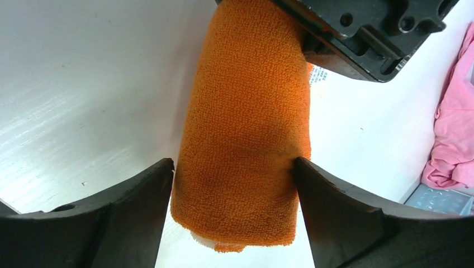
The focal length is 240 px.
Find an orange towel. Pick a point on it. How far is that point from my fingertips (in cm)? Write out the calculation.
Where the fingertips would meet: at (233, 162), depth ≈ 15.0 cm
Orange towel: at (246, 123), depth ≈ 12.7 cm
Ahead = object depth − fingertip depth = 12.7 − 15.0 = -2.3 cm
Right of the fingertips ≈ 0.7 cm
Down from the fingertips ≈ -2.3 cm
Total distance = √(ahead² + right² + down²) = √((-2.3)² + 0.7² + (-2.3)²) = 3.3 cm
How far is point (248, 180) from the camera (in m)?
0.130
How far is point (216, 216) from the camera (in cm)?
12.7
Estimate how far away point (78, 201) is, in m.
0.085
